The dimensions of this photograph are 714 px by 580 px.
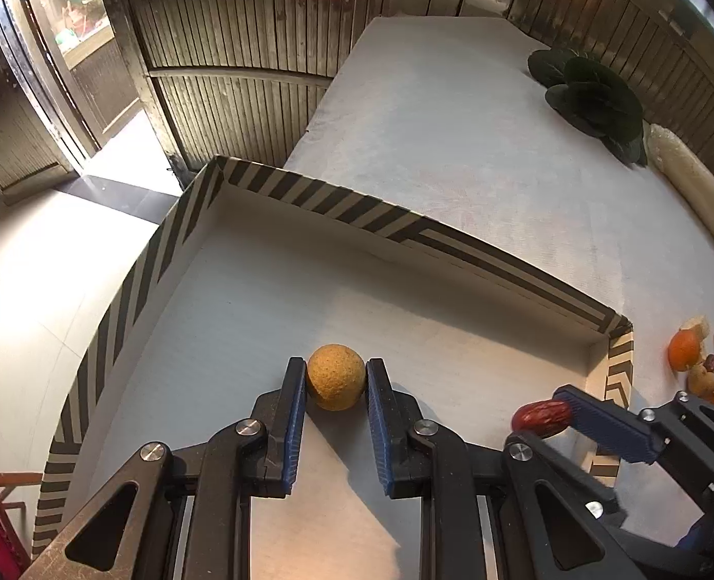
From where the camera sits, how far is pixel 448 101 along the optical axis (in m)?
0.218

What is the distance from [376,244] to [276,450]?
9.7 centimetres

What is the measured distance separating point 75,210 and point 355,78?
1.538 m

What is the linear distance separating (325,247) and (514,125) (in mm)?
204

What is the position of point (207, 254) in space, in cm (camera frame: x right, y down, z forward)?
(-7.2, -1.8, 14.0)

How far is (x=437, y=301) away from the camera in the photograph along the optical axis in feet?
0.475

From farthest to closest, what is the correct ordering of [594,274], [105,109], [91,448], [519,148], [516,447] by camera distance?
1. [105,109]
2. [519,148]
3. [594,274]
4. [91,448]
5. [516,447]

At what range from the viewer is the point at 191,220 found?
0.417 ft

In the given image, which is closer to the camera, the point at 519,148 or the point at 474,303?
the point at 474,303

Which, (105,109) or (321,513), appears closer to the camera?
(321,513)

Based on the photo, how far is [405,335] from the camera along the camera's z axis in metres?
0.138

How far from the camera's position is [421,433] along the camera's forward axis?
0.077m

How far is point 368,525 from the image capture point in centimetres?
10.4

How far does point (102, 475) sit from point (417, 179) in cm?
23.3

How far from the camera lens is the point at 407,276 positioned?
14.6 cm

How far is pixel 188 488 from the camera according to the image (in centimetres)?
6.1

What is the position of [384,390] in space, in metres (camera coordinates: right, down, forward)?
(0.009, 0.032, 0.098)

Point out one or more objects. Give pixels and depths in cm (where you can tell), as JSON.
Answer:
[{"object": "tray", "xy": [389, 220], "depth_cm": 12.9}, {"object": "tan ball", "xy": [336, 384], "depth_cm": 10.7}, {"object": "white table", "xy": [466, 164], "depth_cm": 18.8}, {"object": "white radish", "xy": [697, 200]}]
